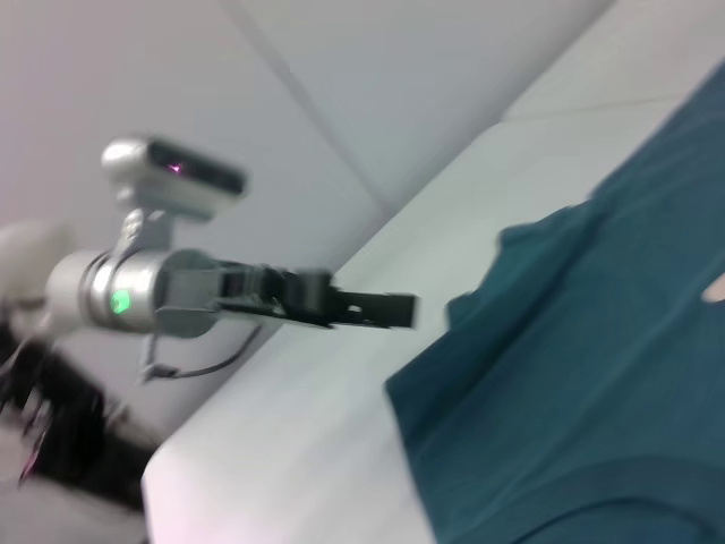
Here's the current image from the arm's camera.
**Question:** depth of pixel (348, 399)
Give it in inches. Just the number.
**Answer:** 23.4

**Question:** Give the depth of pixel (649, 255) relative to the camera. Give it in inches. Just the number.
**Answer:** 17.7

**Question:** Taking pixel (454, 465) as the closer one, how much farther is pixel (275, 210)? Give it in inches. Just the number.
**Answer:** 18.1

